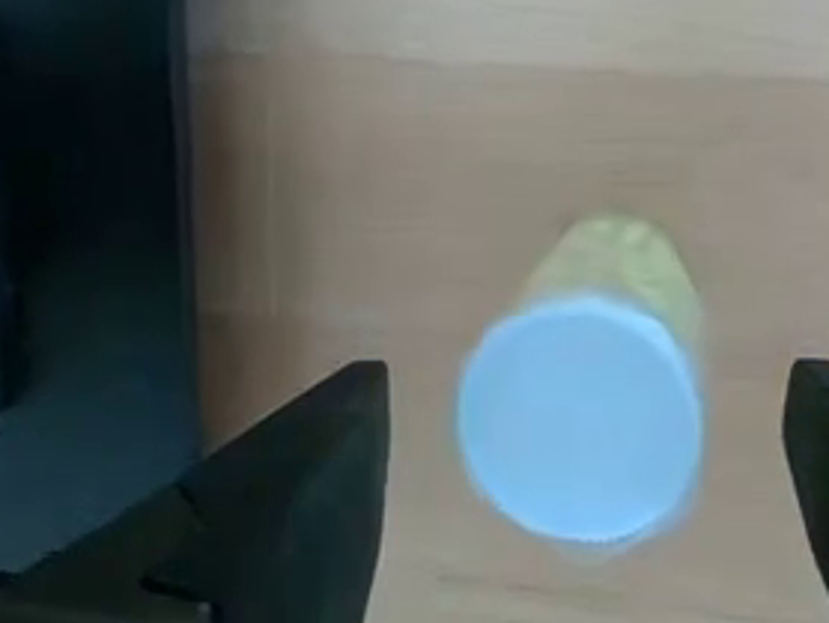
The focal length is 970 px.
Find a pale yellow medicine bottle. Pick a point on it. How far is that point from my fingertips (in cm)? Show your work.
Where the fingertips would meet: pixel (581, 410), depth ≈ 11.0 cm
Pale yellow medicine bottle: pixel (577, 409), depth ≈ 10.1 cm
Forward = object depth − fingertip depth = 10.1 − 11.0 = -0.9 cm
Right of the fingertips ≈ -0.1 cm
Down from the fingertips ≈ -0.1 cm
Distance = √(forward² + right² + down²) = √((-0.9)² + (-0.1)² + (-0.1)²) = 0.9 cm
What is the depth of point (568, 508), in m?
0.103
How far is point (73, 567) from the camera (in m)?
0.061
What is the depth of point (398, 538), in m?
0.184
